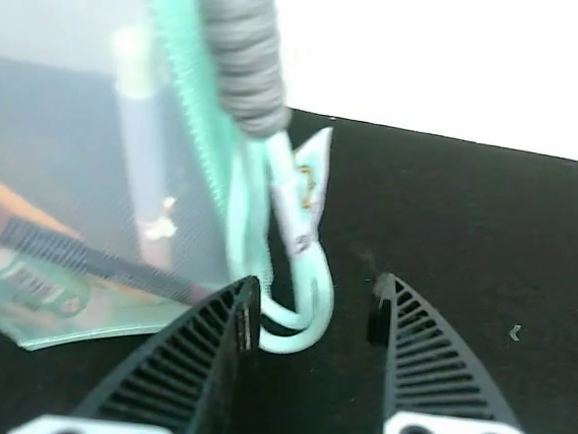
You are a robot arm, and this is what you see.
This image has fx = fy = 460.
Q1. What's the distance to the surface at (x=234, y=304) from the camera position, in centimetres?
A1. 11.6

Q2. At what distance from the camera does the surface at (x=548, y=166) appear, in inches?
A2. 12.3

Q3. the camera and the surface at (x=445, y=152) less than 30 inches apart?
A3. yes

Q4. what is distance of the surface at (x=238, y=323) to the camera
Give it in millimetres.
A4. 114

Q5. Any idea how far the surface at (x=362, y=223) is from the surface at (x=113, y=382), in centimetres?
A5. 22.2

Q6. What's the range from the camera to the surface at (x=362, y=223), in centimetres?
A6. 29.1

